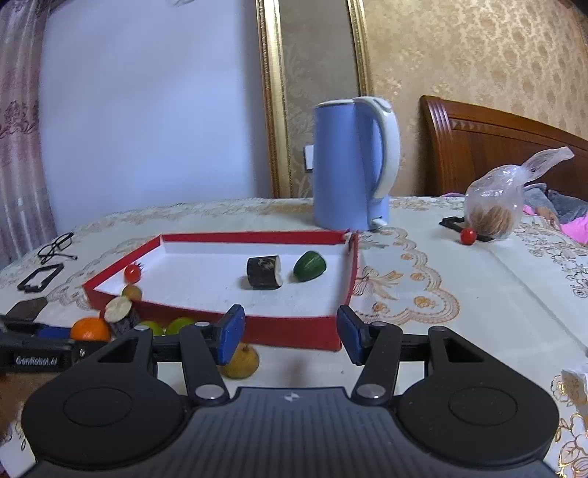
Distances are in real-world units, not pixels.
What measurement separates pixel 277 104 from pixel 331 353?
3.000ft

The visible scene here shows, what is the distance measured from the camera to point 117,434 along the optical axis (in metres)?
0.037

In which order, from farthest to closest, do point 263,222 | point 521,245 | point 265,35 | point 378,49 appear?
1. point 378,49
2. point 265,35
3. point 263,222
4. point 521,245

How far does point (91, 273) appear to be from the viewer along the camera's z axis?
1.277ft

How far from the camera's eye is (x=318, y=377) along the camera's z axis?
0.185 meters

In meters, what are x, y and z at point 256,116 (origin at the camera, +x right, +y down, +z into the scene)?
(-0.136, -0.514, 1.004)

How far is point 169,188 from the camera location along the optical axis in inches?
42.62

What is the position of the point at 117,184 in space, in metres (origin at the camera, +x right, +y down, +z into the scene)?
(-0.792, -0.281, 1.056)

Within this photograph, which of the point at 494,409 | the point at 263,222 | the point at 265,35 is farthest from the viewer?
the point at 265,35

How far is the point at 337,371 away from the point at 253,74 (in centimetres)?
110.0

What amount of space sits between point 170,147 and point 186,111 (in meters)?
0.164

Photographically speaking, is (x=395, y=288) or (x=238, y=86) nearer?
(x=395, y=288)

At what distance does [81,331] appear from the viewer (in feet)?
0.634

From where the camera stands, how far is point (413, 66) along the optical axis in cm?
89.9

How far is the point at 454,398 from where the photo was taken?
48 millimetres

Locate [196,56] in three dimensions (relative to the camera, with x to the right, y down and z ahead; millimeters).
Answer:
(-391, -783, 895)

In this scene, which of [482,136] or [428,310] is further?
[482,136]

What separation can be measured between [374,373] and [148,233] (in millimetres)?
620

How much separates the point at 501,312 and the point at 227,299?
0.297 m

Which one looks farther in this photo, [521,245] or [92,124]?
[92,124]

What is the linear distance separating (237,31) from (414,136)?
33.96 inches

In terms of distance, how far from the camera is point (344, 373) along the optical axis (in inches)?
7.30

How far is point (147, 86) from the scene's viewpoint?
921 mm
